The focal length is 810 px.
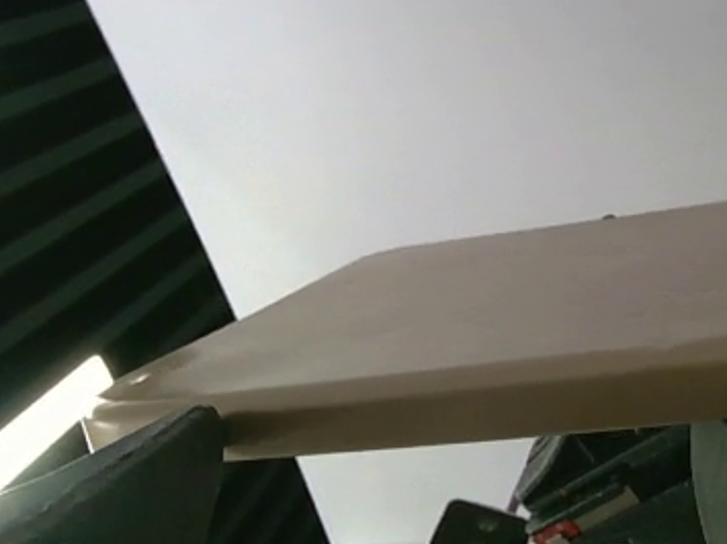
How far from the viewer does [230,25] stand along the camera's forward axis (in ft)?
2.211

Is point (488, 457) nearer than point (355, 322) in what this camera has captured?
No

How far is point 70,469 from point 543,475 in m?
0.243

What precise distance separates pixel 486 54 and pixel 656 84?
0.412 ft

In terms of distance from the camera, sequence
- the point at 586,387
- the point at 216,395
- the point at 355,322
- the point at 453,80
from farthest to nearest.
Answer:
the point at 453,80, the point at 355,322, the point at 216,395, the point at 586,387

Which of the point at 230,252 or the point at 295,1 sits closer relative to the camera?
the point at 295,1

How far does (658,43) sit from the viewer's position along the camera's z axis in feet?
1.780

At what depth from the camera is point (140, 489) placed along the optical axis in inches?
4.59

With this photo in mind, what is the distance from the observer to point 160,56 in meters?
0.718

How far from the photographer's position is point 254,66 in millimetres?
686

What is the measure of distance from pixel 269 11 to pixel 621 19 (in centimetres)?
27.2

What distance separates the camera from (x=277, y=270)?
0.800m

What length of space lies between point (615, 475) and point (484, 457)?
0.479 m

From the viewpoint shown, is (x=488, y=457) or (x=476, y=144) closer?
(x=476, y=144)

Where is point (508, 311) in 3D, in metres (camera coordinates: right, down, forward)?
(0.030, 0.008, 0.165)

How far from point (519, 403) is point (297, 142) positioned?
60.1cm

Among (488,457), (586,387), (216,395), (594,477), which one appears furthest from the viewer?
(488,457)

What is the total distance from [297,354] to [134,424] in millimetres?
33

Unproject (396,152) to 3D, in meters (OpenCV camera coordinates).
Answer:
(0.029, -0.098, 0.673)

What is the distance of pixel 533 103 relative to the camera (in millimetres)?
601

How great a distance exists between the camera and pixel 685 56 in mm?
539

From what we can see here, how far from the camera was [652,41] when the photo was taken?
0.543 meters

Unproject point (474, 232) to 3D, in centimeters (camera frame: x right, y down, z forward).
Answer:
(9.4, -3.3, 68.1)
